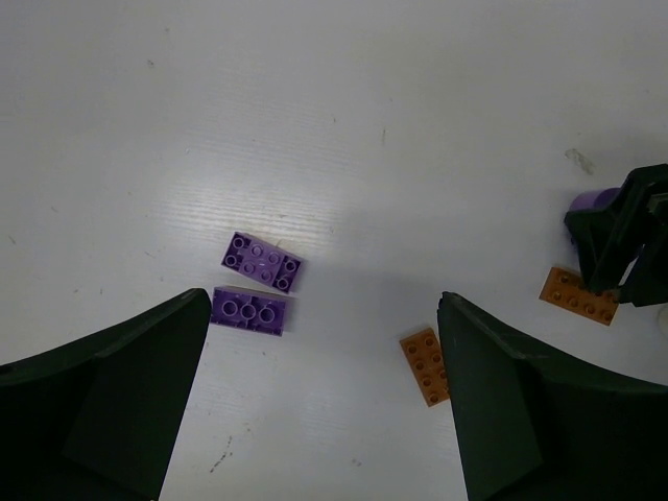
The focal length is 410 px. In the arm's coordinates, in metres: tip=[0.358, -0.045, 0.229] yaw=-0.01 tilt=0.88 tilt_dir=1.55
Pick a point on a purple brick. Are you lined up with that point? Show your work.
Purple brick: at (252, 256)
Going straight down, the gripper lands at: (325, 272)
Error right in the image ≈ -0.062 m
Error up in the image ≈ 0.014 m
Image right, in the arm's axes = (cos(yaw), sin(yaw)) = (cos(-0.01), sin(-0.01)) = (1.000, -0.010)
Image up, in the arm's axes = (-sin(yaw), cos(yaw)) = (0.010, 1.000)
Move = error right × image right + error up × image up = -0.062 × (1.000, -0.010) + 0.014 × (0.010, 1.000) = (-0.062, 0.015) m
Goal = tip + move = (0.358, -0.045) + (-0.062, 0.015) = (0.296, -0.030) m
Length of the move = √((-0.062)² + 0.015²) = 0.064 m
Lined up (within 0.02 m)? 0.064 ≥ 0.02, so no
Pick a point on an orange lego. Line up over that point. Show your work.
Orange lego: at (565, 291)
Going straight down, the gripper lands at: (325, 272)
Error right in the image ≈ 0.211 m
Error up in the image ≈ -0.016 m
Image right, in the arm's axes = (cos(yaw), sin(yaw)) = (cos(-0.01), sin(-0.01)) = (1.000, -0.010)
Image up, in the arm's axes = (-sin(yaw), cos(yaw)) = (0.010, 1.000)
Move = error right × image right + error up × image up = 0.211 × (1.000, -0.010) + (-0.016) × (0.010, 1.000) = (0.211, -0.018) m
Goal = tip + move = (0.358, -0.045) + (0.211, -0.018) = (0.569, -0.063) m
Length of the move = √(0.211² + (-0.018)²) = 0.212 m
Lined up before the move (within 0.02 m)? 0.212 ≥ 0.02, so no
